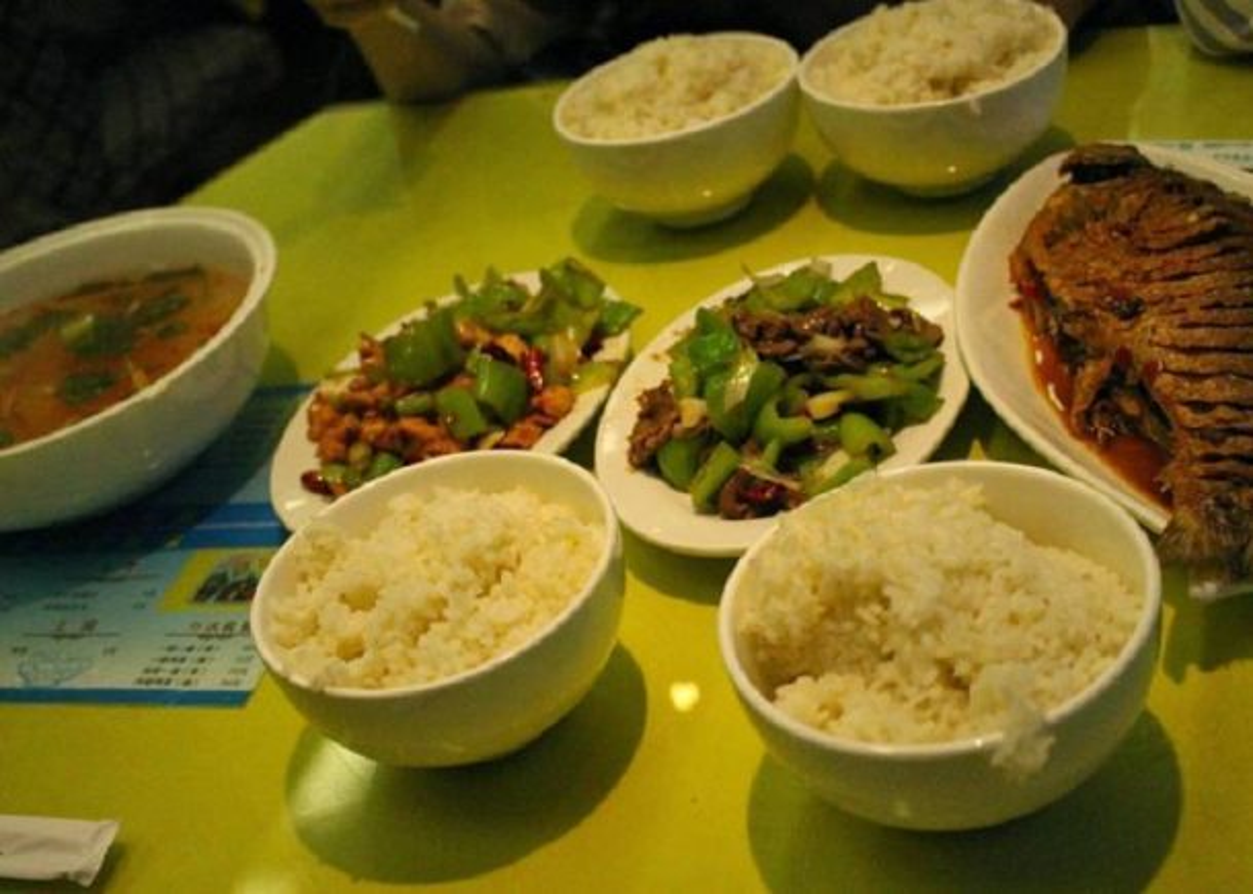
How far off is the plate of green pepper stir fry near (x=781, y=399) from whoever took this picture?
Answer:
69.0 cm
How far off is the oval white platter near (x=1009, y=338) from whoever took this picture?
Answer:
70.9 cm
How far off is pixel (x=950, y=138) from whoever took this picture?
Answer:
77.8 cm
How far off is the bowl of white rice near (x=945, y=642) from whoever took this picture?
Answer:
52.3 cm
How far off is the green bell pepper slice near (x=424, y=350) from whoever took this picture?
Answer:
76.7 cm
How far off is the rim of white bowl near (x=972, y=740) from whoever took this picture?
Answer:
49.2 cm
